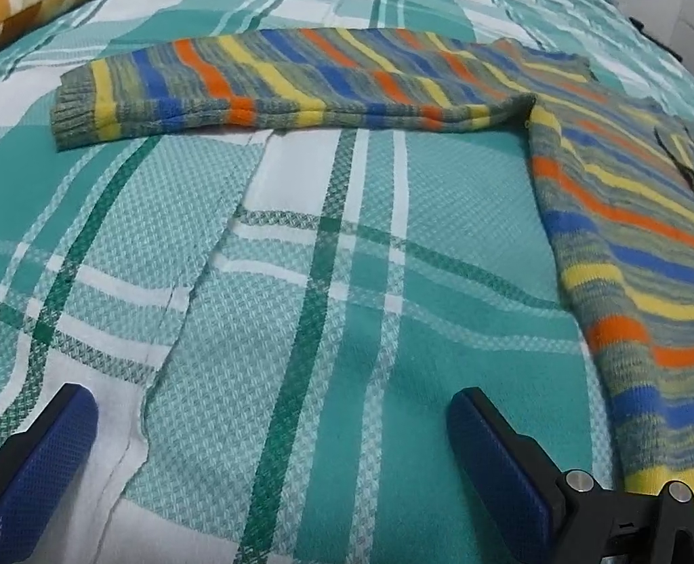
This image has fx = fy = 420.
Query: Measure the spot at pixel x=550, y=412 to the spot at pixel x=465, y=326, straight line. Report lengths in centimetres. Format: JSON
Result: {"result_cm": 3.7}
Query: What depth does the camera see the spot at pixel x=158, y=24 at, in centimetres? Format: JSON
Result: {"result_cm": 24.3}
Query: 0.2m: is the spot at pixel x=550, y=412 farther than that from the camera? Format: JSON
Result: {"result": false}
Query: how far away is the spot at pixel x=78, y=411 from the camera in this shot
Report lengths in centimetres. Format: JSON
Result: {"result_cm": 7.9}
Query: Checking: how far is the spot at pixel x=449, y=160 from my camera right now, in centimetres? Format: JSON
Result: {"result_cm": 17.0}
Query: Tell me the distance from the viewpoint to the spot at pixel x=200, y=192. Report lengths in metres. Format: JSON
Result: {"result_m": 0.133}
